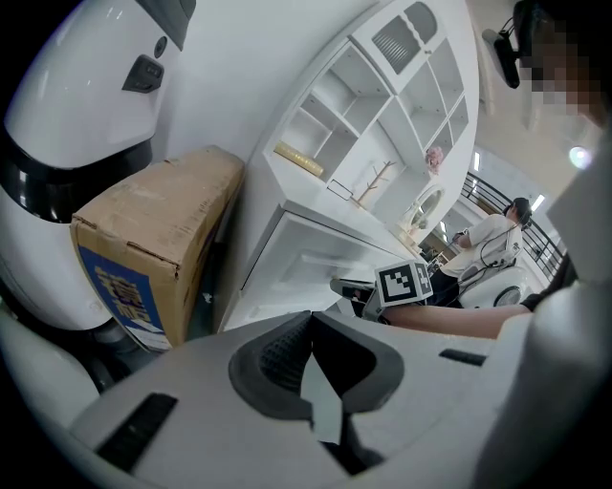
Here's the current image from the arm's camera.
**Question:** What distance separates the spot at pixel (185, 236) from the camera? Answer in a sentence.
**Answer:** Measured from the camera, the spot at pixel (185, 236) is 14.0 centimetres away.

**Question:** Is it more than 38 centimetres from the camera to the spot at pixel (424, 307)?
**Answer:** No.

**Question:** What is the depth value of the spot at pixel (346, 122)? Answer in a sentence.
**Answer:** The distance from the camera to the spot at pixel (346, 122) is 42.5 centimetres.

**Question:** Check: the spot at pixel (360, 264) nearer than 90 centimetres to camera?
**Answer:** Yes.

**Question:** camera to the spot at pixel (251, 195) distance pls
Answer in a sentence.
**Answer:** From where the picture was taken, the spot at pixel (251, 195) is about 36.6 centimetres away.

